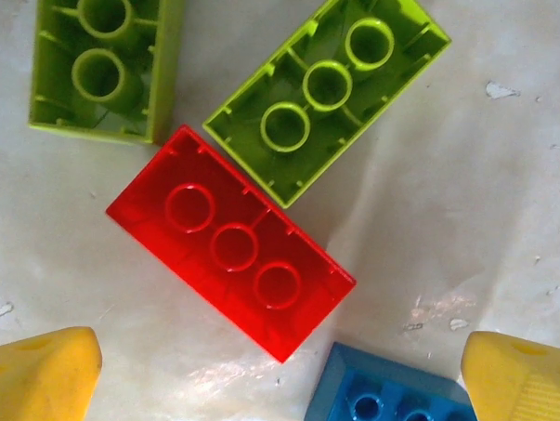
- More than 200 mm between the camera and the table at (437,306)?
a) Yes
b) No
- b
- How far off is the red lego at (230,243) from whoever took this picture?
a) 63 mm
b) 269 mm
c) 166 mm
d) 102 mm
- d
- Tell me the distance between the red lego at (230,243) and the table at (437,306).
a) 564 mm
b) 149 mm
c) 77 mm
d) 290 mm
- c
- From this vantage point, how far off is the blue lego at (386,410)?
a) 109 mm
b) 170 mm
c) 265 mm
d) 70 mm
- a
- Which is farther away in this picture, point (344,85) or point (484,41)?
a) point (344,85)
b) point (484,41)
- b
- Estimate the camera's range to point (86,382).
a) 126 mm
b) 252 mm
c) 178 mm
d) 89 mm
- d
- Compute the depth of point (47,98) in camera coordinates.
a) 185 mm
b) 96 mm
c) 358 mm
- b
